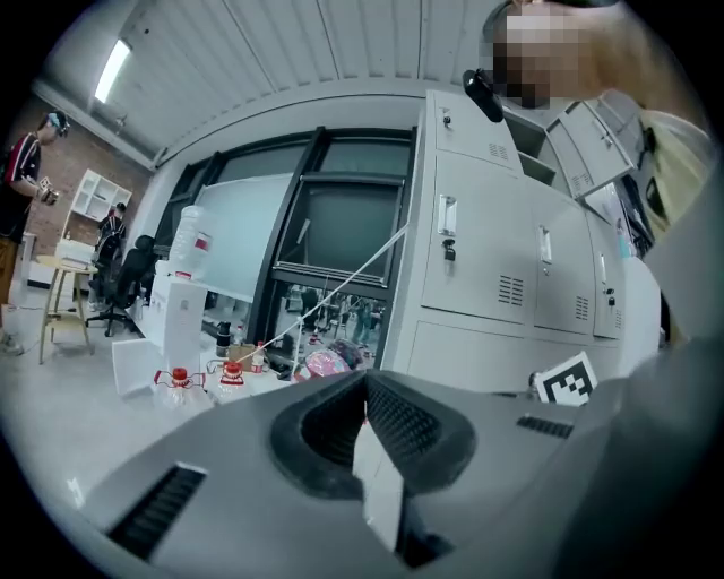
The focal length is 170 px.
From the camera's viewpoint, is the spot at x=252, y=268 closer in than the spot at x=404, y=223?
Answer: no
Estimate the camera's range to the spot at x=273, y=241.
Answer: 116.3 cm
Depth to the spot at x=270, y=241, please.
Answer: 116.5 cm
